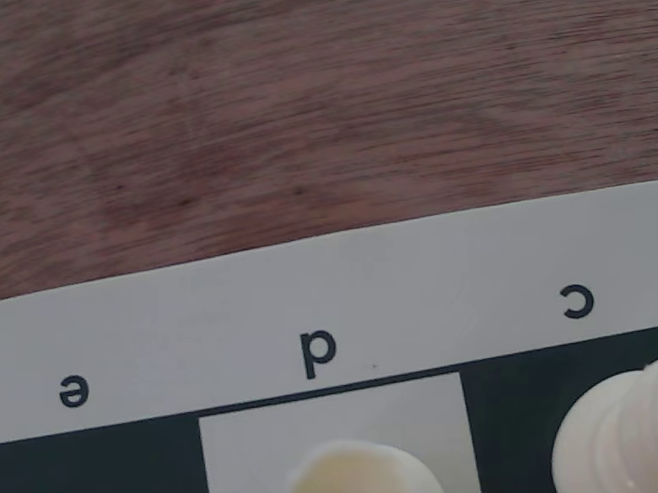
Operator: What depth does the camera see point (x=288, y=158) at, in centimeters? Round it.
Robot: Measured from the camera, point (x=288, y=158) is 16 cm away.
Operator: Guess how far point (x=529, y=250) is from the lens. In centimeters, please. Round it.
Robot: Point (x=529, y=250) has a depth from the camera of 15 cm.
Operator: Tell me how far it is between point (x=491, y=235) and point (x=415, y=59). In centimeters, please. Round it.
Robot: From point (x=491, y=235) to point (x=415, y=59) it is 3 cm.
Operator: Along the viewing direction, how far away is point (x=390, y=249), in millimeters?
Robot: Point (x=390, y=249) appears at a camera distance of 153 mm.
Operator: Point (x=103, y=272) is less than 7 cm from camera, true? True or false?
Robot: false
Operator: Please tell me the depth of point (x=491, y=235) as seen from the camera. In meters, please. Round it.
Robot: In camera coordinates, point (x=491, y=235) has a depth of 0.15 m.
